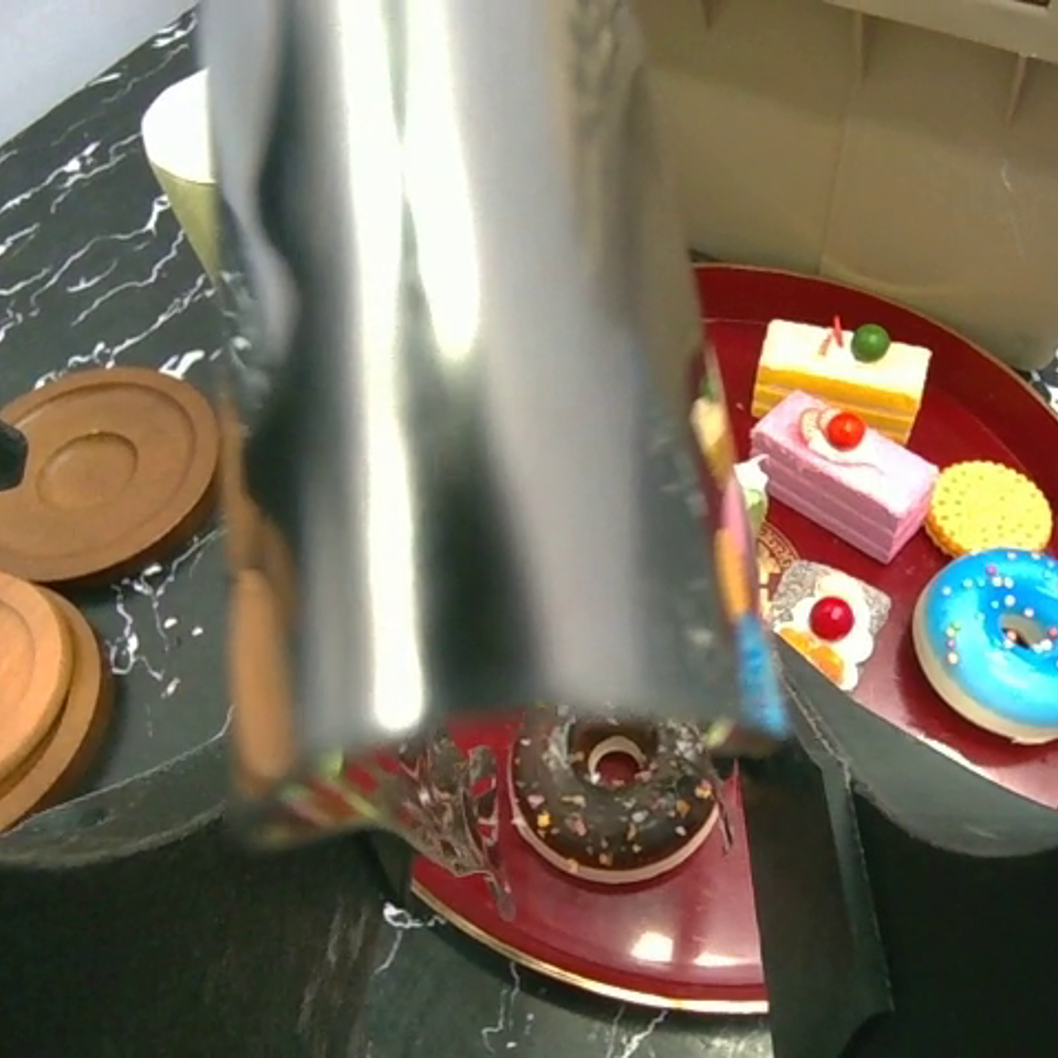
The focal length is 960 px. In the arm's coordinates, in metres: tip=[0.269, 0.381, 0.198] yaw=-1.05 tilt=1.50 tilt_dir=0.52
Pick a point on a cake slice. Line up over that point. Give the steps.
Cake slice: at (851, 479)
Going straight down, the gripper lands at: (628, 934)
Offset right in the picture: about 0.083 m
Offset up in the picture: about 0.143 m
Picture right, in the arm's axes = (cos(yaw), sin(yaw)) = (cos(-1.05), sin(-1.05)) = (0.498, -0.867)
Picture up, in the arm's axes = (-sin(yaw), cos(yaw)) = (0.867, 0.498)
Move = offset right * picture right + offset up * picture up = 0.083 * (0.498, -0.867) + 0.143 * (0.867, 0.498) = (0.165, -0.001) m
Target = tip + move = (0.269, 0.381) + (0.165, -0.001) = (0.434, 0.380) m
Length of the move = sqrt(0.165^2 + (-0.001)^2) = 0.165 m
Already lined up (within 0.02 m)? 0.165 >= 0.02, so no
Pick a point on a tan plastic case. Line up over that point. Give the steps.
Tan plastic case: at (922, 142)
Going straight down, the gripper lands at: (628, 934)
Offset right in the picture: about 0.114 m
Offset up in the picture: about 0.246 m
Picture right, in the arm's axes = (cos(yaw), sin(yaw)) = (cos(-1.05), sin(-1.05)) = (0.498, -0.867)
Picture up, in the arm's axes = (-sin(yaw), cos(yaw)) = (0.867, 0.498)
Move = offset right * picture right + offset up * picture up = 0.114 * (0.498, -0.867) + 0.246 * (0.867, 0.498) = (0.270, 0.024) m
Target = tip + move = (0.269, 0.381) + (0.270, 0.024) = (0.539, 0.405) m
Length of the move = sqrt(0.270^2 + 0.024^2) = 0.271 m
Already lined up (within 0.02 m)? 0.271 >= 0.02, so no
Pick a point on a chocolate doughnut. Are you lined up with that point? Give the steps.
Chocolate doughnut: at (611, 827)
Going straight down, the gripper lands at: (628, 934)
Offset right in the picture: about -0.004 m
Offset up in the picture: about 0.023 m
Picture right, in the arm's axes = (cos(yaw), sin(yaw)) = (cos(-1.05), sin(-1.05)) = (0.498, -0.867)
Picture up, in the arm's axes = (-sin(yaw), cos(yaw)) = (0.867, 0.498)
Move = offset right * picture right + offset up * picture up = -0.004 * (0.498, -0.867) + 0.023 * (0.867, 0.498) = (0.018, 0.015) m
Target = tip + move = (0.269, 0.381) + (0.018, 0.015) = (0.287, 0.396) m
Length of the move = sqrt(0.018^2 + 0.015^2) = 0.023 m
Lined up (within 0.02 m)? 0.023 >= 0.02, so no
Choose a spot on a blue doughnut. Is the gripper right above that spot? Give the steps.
Blue doughnut: at (1039, 684)
Going straight down, the gripper lands at: (628, 934)
Offset right in the picture: about 0.132 m
Offset up in the picture: about 0.066 m
Picture right, in the arm's axes = (cos(yaw), sin(yaw)) = (cos(-1.05), sin(-1.05)) = (0.498, -0.867)
Picture up, in the arm's axes = (-sin(yaw), cos(yaw)) = (0.867, 0.498)
Move = offset right * picture right + offset up * picture up = 0.132 * (0.498, -0.867) + 0.066 * (0.867, 0.498) = (0.123, -0.082) m
Target = tip + move = (0.269, 0.381) + (0.123, -0.082) = (0.392, 0.299) m
Length of the move = sqrt(0.123^2 + (-0.082)^2) = 0.148 m
Lined up (within 0.02 m)? 0.148 >= 0.02, so no
